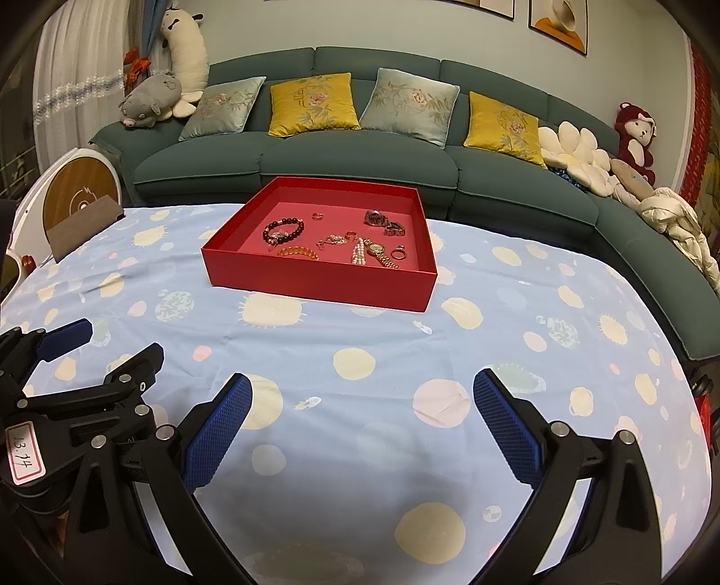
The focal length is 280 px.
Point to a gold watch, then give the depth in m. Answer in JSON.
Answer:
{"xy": [381, 253], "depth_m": 0.345}

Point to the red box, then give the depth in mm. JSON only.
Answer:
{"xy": [315, 279], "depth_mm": 262}

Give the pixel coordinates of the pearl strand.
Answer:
(357, 252)

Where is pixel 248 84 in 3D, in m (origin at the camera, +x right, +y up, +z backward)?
(-0.589, 1.092, -1.062)

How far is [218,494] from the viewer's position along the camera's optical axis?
0.129m

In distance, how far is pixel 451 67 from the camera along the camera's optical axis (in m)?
1.093

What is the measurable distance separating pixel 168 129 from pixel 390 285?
1.563 metres

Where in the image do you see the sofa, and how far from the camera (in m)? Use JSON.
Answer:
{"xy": [360, 162], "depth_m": 0.859}

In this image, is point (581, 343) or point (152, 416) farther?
point (581, 343)

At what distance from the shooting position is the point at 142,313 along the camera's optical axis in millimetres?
242

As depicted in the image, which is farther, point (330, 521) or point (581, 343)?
point (581, 343)

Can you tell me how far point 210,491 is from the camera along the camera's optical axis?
0.129 meters

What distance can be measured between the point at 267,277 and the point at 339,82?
1.321m

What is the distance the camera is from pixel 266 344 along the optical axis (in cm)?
23.2

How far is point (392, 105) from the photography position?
1.062 m

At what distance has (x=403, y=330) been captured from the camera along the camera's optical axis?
0.256m

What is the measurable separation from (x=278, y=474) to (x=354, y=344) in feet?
0.419

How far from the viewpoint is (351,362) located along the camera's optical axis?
0.744ft

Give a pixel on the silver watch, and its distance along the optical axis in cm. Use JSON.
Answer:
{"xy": [382, 222], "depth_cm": 40.9}

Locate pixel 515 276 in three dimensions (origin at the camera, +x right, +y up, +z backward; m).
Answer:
(0.214, 0.021, -0.341)

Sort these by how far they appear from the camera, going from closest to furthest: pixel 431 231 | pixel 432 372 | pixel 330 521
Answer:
pixel 330 521, pixel 432 372, pixel 431 231

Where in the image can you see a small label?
[24,452]

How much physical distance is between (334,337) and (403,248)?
17.3cm
